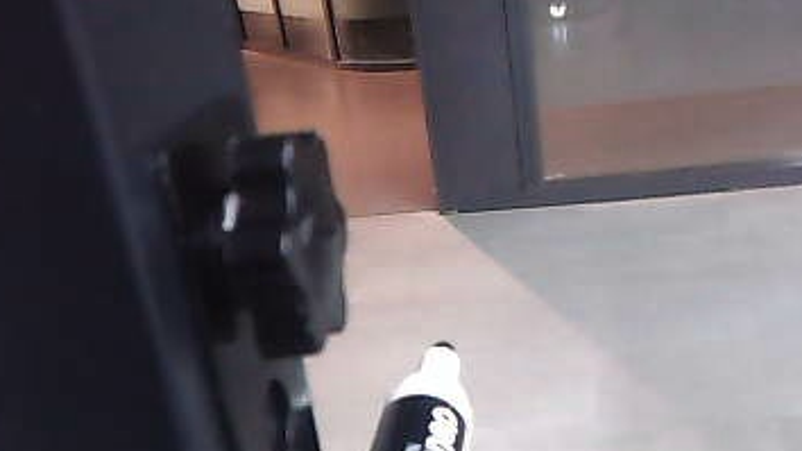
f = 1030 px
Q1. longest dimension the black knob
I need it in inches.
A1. Around 0.9 inches long.

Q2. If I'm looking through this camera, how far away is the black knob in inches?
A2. The black knob sits about 3.9 inches away.

